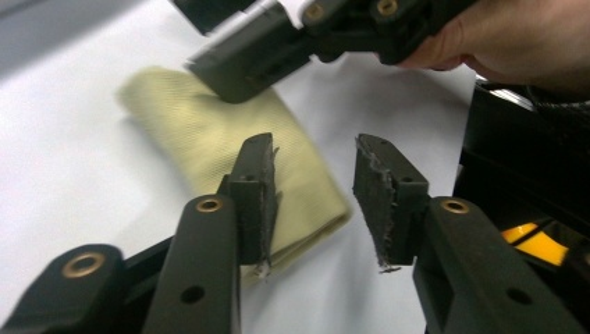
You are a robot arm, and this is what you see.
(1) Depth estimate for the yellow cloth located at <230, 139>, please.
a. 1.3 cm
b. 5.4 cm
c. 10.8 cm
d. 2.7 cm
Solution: c
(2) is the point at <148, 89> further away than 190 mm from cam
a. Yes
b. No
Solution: b
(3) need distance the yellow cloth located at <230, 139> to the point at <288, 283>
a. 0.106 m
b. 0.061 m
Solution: b
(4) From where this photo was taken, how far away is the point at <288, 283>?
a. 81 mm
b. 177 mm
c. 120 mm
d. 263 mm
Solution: c
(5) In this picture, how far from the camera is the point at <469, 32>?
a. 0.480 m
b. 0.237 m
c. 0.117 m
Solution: c
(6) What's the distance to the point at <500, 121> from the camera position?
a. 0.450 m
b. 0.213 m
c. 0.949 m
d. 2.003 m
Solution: b
